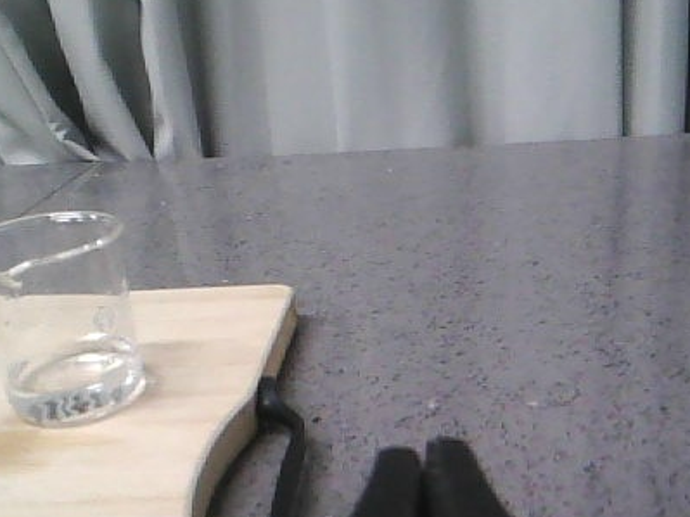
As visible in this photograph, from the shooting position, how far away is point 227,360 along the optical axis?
0.333 metres

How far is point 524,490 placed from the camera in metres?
0.266

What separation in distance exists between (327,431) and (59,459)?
0.090 meters

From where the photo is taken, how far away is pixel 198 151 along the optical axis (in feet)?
2.381

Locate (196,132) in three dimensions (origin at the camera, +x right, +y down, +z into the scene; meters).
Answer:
(-0.122, -0.104, 0.721)

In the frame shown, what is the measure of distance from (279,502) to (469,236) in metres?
0.268

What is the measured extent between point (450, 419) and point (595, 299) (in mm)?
123

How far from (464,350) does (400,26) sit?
0.381m

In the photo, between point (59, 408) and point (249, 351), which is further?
point (249, 351)

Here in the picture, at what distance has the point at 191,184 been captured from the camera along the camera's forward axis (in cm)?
65.3

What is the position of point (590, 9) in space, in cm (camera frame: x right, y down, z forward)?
(18.7, -19.0, 63.6)

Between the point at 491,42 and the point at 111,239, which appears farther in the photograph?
the point at 491,42

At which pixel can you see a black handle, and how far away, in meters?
(289, 485), 0.271 meters

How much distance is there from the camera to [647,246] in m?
0.452

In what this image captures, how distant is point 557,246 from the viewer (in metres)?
0.468

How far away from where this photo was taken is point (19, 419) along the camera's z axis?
0.307 m

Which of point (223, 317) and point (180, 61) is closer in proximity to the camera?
point (223, 317)

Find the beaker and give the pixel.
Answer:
(52, 317)

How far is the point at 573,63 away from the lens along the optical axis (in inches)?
25.84
